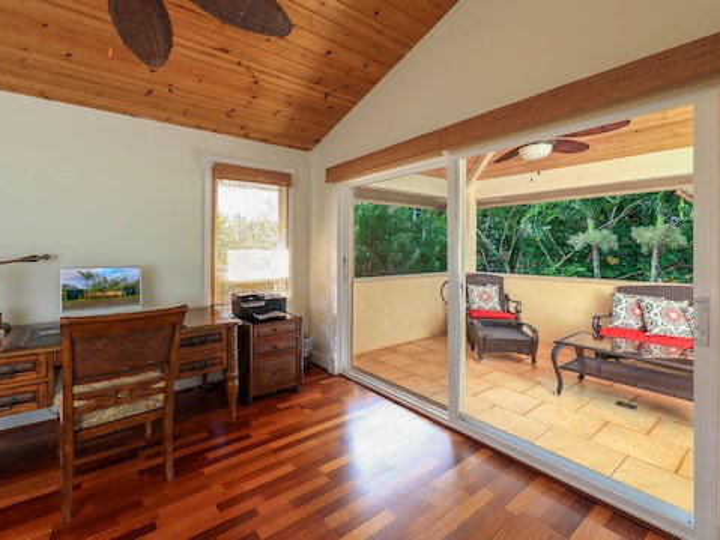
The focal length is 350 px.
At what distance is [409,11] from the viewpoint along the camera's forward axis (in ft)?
7.89

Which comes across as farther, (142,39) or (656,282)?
(656,282)

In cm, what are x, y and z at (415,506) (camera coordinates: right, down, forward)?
(25, 115, 173)

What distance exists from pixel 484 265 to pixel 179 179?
453cm

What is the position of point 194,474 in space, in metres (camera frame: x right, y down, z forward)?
(-0.93, 1.14, 1.84)

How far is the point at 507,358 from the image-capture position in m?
4.17

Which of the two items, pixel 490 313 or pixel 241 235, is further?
pixel 490 313

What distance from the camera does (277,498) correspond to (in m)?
1.70

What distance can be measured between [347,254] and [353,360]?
1.24 meters

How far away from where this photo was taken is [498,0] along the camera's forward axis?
7.28 ft

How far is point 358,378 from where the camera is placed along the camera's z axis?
10.9ft

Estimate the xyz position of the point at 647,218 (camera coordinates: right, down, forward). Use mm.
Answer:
(3170, -572, 4277)

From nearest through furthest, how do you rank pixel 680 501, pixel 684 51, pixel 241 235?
pixel 684 51 → pixel 680 501 → pixel 241 235

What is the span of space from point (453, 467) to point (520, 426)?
800 millimetres

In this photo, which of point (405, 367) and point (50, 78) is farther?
point (405, 367)

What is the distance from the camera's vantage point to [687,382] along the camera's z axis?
2.76m

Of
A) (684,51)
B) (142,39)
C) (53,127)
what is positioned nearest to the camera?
(142,39)

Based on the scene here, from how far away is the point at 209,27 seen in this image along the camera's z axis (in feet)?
6.91

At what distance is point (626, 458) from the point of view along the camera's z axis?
89.0 inches

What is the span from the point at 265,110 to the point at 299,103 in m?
0.30

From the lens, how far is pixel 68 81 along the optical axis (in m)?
2.14

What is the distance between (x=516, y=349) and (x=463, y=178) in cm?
221

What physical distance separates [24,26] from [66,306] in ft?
5.65
